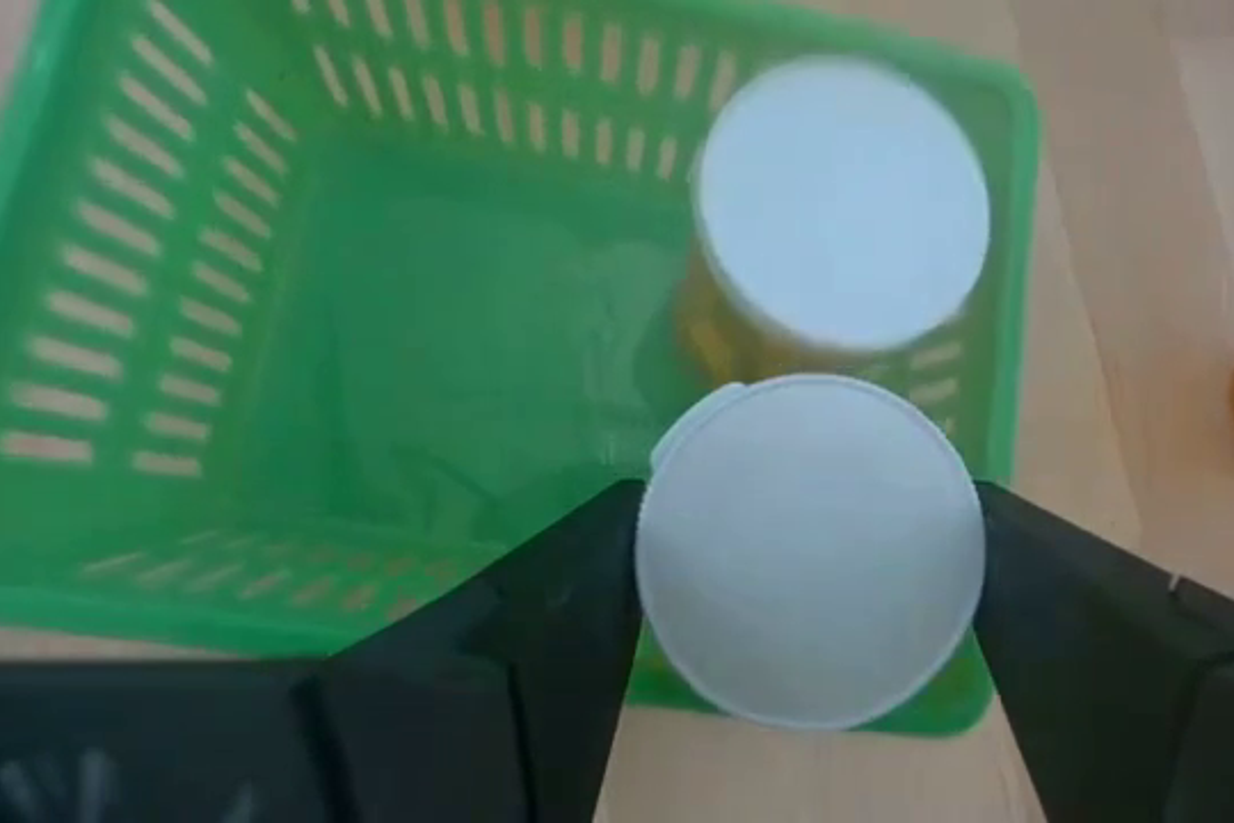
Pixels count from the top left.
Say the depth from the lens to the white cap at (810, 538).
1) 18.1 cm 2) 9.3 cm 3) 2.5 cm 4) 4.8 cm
2
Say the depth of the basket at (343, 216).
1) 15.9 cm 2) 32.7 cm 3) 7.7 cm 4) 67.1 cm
1
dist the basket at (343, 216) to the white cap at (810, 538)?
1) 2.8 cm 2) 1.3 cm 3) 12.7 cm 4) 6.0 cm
3
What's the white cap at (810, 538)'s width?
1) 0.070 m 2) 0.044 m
2
